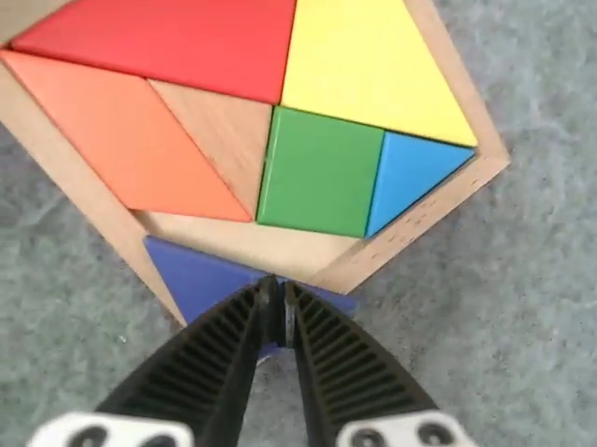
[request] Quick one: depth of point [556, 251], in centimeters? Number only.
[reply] 16.6
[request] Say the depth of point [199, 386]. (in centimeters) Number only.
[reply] 8.6
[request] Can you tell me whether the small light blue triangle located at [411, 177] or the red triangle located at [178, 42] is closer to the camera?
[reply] red triangle
